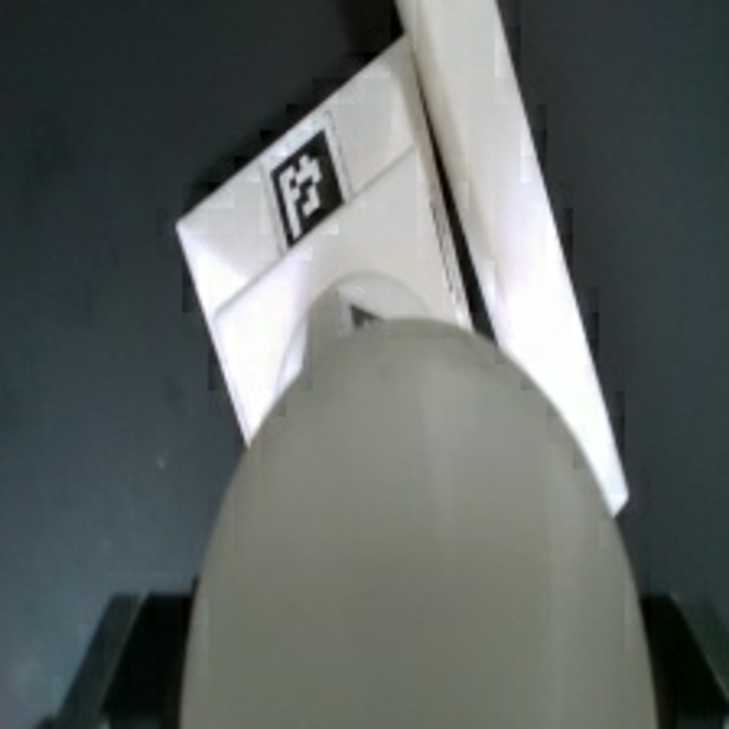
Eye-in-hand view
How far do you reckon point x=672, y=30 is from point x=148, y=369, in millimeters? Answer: ~205 mm
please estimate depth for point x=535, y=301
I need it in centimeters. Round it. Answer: ~17 cm
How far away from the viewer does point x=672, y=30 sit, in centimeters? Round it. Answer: ~19 cm
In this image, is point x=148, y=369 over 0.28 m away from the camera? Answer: No
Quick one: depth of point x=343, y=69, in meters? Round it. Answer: ~0.18 m
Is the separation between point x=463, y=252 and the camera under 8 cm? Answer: No
